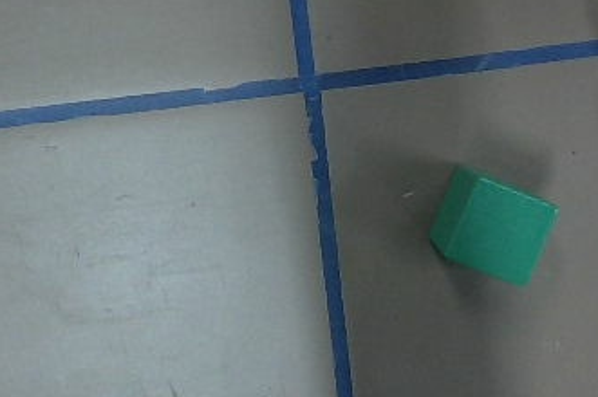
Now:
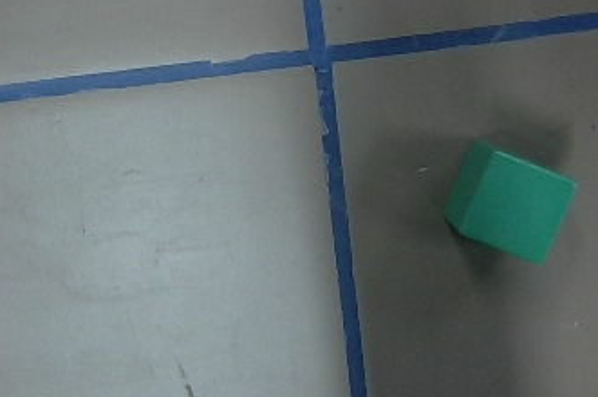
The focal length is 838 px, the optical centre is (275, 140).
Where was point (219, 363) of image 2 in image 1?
[210, 384]
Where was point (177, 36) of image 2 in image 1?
[171, 65]
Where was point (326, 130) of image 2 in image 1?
[315, 156]
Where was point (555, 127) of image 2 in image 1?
[537, 153]
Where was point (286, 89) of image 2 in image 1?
[276, 116]
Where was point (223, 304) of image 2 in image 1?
[214, 325]
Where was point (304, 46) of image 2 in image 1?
[294, 74]
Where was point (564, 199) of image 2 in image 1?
[546, 224]
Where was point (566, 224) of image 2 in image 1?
[548, 247]
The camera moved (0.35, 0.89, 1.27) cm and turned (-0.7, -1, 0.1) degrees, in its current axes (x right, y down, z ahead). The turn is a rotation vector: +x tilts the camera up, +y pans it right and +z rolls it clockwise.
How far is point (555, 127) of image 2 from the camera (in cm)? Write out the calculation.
In image 1: (537, 153)
Lens distortion: small
Corrected for the turn = (537, 153) rotated by (0.7, 1, -0.1) degrees = (553, 142)
Disparity in y = 142 - 127 = 15 px
Pixels from centre = 142 - 140 = 2 px
Depth = (focal length * move down - pixels from centre * move ahead) / disparity = (838 * 0.89 - 2 * 1.27) / 15 = (745.82 - 2.54) / 15 = 743.28 / 15 = 49.6 cm
